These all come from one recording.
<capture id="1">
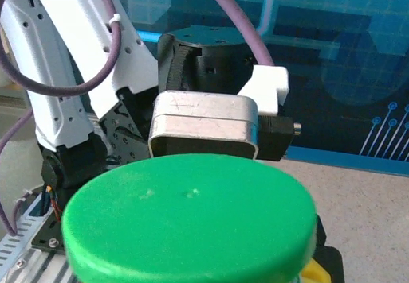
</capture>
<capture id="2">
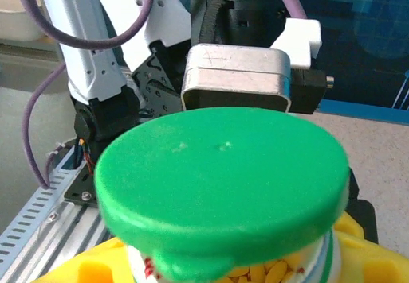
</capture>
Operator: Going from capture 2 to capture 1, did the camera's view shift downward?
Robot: no
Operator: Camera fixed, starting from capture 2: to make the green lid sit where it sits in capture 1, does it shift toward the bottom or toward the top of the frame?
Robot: toward the bottom
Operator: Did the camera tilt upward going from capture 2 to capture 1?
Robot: yes
